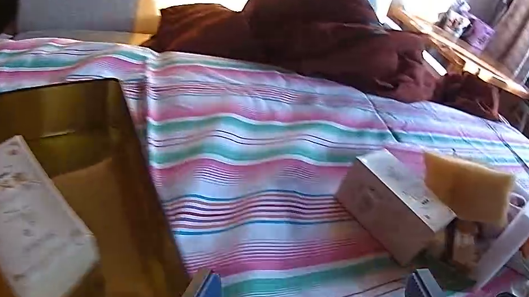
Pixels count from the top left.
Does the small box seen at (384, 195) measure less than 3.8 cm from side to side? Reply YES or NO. NO
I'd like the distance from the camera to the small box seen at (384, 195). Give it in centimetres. I'd say 29.0 cm.
